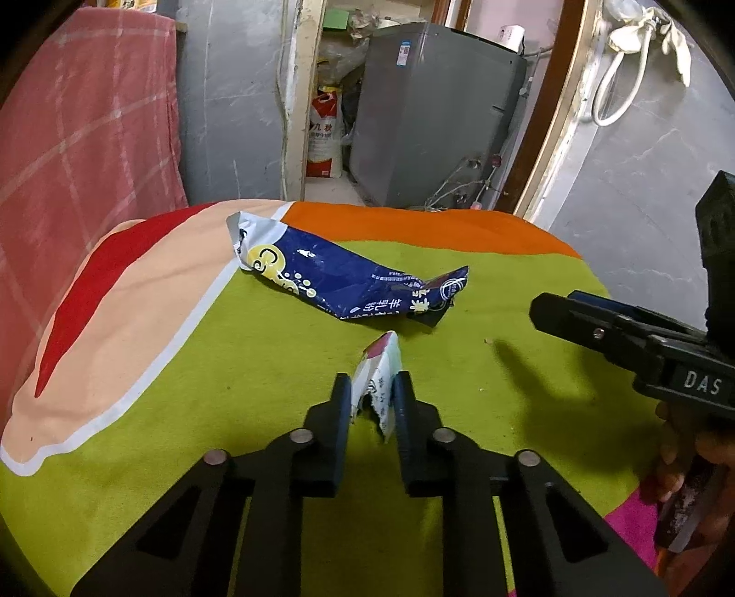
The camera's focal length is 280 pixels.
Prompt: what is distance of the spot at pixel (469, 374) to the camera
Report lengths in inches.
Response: 5.4 in.

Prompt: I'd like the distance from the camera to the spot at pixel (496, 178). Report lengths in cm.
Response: 86.7 cm.

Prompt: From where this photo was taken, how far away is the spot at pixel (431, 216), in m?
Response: 0.236 m.

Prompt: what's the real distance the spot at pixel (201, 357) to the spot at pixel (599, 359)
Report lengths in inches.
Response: 9.5 in.

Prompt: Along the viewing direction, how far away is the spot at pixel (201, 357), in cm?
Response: 11.5 cm.

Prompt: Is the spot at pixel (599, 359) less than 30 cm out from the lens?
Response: Yes.

